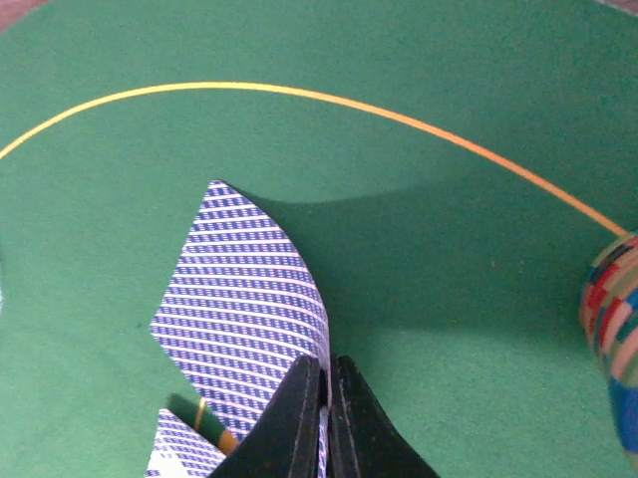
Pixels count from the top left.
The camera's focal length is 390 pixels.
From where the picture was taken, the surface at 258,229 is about 12 centimeters away.
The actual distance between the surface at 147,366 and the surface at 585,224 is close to 15 centimeters.
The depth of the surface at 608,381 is 7 centimeters.
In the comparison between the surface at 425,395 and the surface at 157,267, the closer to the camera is the surface at 425,395.
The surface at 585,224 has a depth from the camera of 9 centimeters.
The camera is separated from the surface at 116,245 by 14 centimeters.
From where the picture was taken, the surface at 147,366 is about 14 centimeters away.
